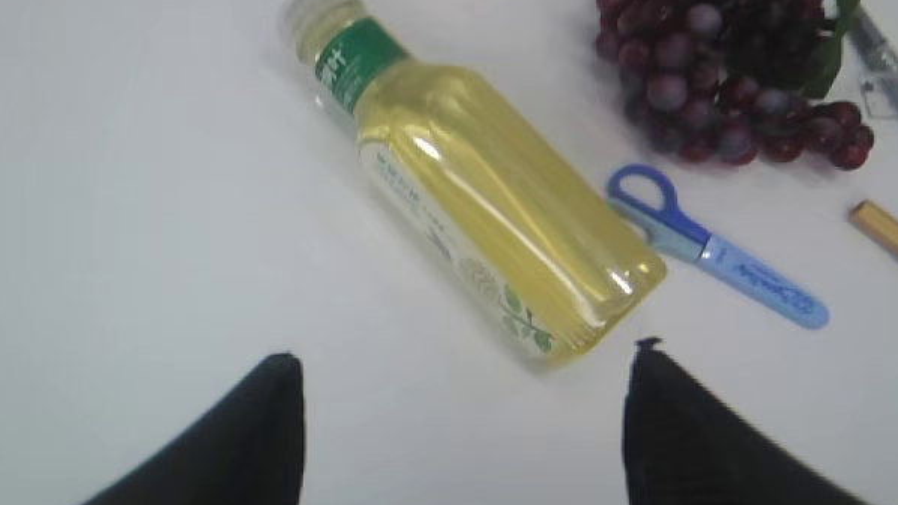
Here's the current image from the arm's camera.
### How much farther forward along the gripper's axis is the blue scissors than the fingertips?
23.5 cm

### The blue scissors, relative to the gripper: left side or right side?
right

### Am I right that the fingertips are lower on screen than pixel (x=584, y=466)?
no

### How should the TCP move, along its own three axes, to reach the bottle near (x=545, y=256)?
right: 3.4 cm; down: 5.0 cm; forward: 16.7 cm

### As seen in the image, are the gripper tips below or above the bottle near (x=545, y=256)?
below

